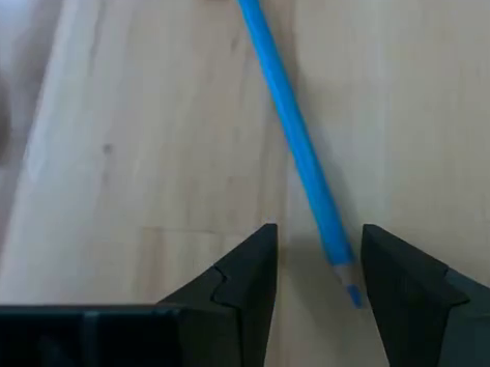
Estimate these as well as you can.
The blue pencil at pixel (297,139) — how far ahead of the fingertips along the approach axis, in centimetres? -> About 1.8 cm.
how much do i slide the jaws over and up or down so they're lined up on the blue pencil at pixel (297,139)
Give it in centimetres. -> Left 0.9 cm, up 3.0 cm.
